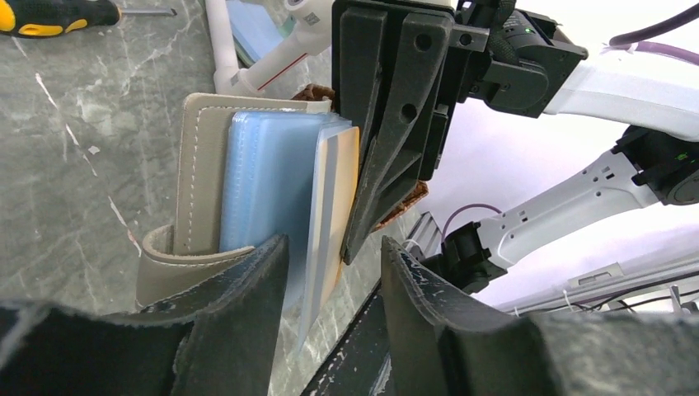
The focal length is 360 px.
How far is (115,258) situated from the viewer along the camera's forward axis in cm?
23.7

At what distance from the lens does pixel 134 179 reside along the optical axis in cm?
27.3

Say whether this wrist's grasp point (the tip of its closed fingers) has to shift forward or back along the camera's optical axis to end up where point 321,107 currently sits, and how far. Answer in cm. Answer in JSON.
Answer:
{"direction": "forward", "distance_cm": 2.4}

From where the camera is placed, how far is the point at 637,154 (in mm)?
385

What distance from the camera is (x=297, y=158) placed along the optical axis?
0.457 ft

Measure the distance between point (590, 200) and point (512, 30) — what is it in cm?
25.4

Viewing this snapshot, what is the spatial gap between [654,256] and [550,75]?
0.653 m

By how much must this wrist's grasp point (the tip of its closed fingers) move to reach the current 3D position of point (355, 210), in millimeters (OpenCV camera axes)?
(10, -12, 29)

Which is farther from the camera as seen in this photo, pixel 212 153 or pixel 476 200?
pixel 476 200

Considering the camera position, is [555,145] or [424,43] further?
[555,145]

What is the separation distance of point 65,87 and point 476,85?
302mm

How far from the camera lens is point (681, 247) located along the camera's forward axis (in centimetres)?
66.2

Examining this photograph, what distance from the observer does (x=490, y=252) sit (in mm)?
480

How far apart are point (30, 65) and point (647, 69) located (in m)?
0.461

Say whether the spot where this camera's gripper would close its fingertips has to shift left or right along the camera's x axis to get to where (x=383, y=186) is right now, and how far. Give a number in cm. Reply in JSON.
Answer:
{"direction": "right", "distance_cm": 2.5}

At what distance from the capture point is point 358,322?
430mm

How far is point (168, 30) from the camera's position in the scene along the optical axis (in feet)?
1.239

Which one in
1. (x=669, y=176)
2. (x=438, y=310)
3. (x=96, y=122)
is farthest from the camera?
(x=669, y=176)

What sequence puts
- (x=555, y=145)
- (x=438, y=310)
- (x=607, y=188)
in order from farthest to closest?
(x=555, y=145) > (x=607, y=188) > (x=438, y=310)

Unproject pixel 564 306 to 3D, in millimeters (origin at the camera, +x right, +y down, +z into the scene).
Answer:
(461, 227, 753)

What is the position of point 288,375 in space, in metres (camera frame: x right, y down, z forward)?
(-0.053, 0.154, 0.311)

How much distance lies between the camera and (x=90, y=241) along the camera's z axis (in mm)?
229

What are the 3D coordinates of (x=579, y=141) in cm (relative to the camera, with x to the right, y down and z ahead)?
(44.6, -11.4, 68.2)

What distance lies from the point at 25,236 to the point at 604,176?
1.708ft

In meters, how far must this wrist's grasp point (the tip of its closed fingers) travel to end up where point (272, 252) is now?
0.035

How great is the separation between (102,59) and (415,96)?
277mm
